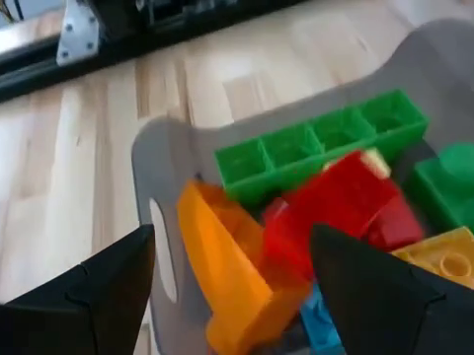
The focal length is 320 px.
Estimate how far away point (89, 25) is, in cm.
37.2
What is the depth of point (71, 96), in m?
0.351
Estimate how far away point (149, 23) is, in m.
0.349
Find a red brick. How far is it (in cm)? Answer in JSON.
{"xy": [346, 201], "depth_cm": 15.1}
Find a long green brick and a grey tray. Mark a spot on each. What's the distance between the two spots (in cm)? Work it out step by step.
Long green brick: pixel (320, 143), depth ≈ 19.4 cm
Grey tray: pixel (145, 157), depth ≈ 17.6 cm
Difference across the image ≈ 10.3 cm
Depth difference = 19.4 - 17.6 = 1.8 cm
Distance = √(difference across the image² + depth difference²) = √(10.3² + 1.8²) = 10.5 cm
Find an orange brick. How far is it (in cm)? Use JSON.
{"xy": [226, 261], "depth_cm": 16.1}
